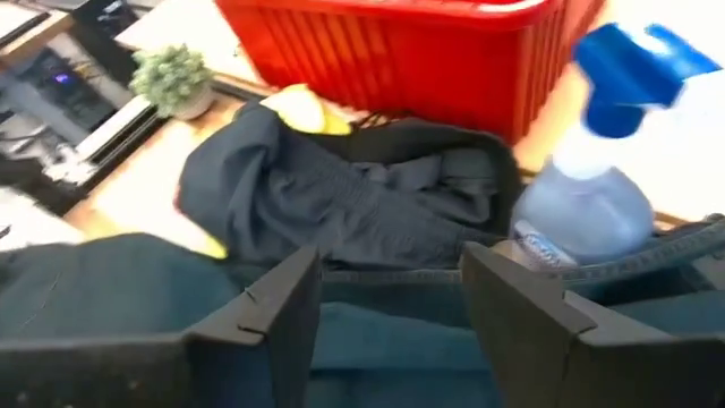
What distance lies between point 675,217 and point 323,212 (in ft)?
1.218

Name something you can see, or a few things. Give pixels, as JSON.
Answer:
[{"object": "trousers", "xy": [374, 330]}]

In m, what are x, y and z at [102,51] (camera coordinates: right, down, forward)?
(-1.448, -0.856, 2.030)

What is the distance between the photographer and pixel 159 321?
0.408 metres

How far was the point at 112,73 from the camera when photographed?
2.177 metres

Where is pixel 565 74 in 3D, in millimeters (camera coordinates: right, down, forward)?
(289, -184, 514)

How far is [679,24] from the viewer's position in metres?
0.502

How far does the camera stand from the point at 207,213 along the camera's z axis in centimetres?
47.0

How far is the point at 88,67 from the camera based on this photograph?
2.174 metres

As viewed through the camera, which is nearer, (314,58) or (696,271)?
(696,271)

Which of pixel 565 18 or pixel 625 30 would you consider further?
pixel 565 18

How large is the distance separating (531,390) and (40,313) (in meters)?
0.605

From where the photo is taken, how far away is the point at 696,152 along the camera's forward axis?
15.84 inches

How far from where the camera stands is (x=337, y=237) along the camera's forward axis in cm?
40.6

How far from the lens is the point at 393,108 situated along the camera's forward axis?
0.547 m

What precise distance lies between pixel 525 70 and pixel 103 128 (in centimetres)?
88.1

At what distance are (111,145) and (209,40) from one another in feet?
1.190

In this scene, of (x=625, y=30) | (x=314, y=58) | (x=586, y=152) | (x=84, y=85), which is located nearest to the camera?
(x=625, y=30)
